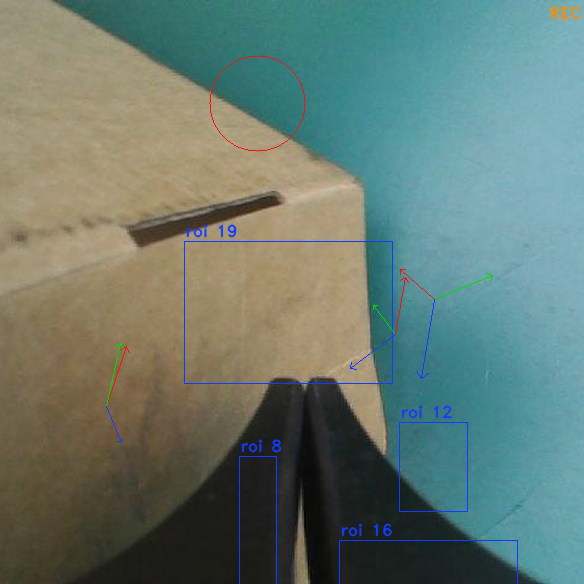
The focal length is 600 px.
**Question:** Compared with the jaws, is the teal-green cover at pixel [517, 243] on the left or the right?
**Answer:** right

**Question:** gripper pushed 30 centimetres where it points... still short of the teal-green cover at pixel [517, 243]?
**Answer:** no

